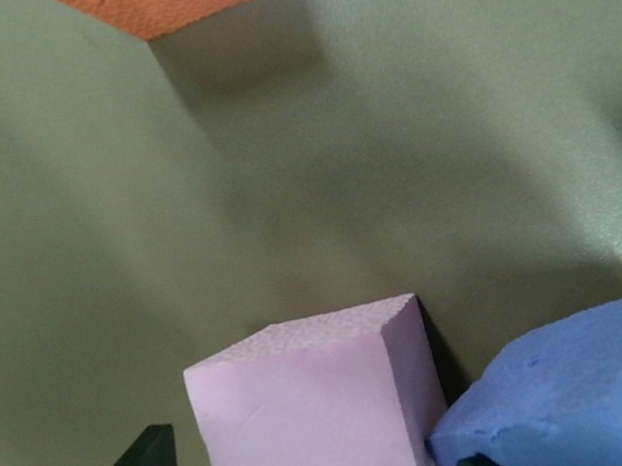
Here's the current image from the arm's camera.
Query: Which horizontal direction does the pink block at (329, 441) take toward the purple block at (590, 402) in this image, right or left?
Result: right
Query: To move toward the purple block at (590, 402), should the gripper go up or down in the image?
Result: up
